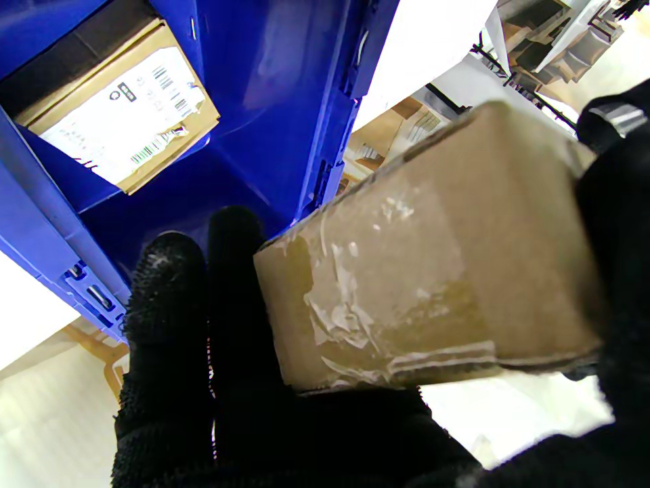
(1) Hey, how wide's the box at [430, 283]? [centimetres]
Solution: Best guess: 4.7 centimetres.
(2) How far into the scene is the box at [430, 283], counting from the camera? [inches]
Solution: About 2.8 inches from the camera.
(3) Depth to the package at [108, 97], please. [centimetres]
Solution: That's 23.7 centimetres.
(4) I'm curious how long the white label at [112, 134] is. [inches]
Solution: It comes to about 4.0 inches.
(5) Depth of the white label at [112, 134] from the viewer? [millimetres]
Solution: Depth: 259 millimetres.
